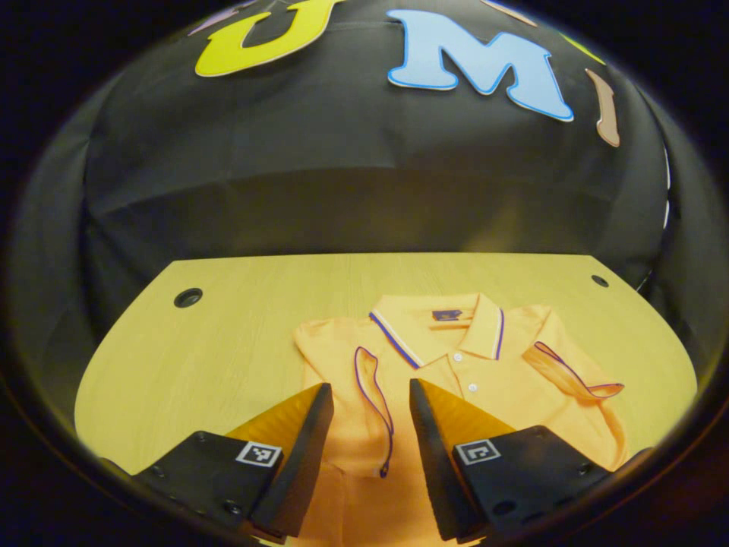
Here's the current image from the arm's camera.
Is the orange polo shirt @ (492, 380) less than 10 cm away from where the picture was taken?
nope
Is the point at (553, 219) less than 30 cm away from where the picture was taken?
nope
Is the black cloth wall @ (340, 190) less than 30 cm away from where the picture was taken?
nope
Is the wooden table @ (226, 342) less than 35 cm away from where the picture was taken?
yep
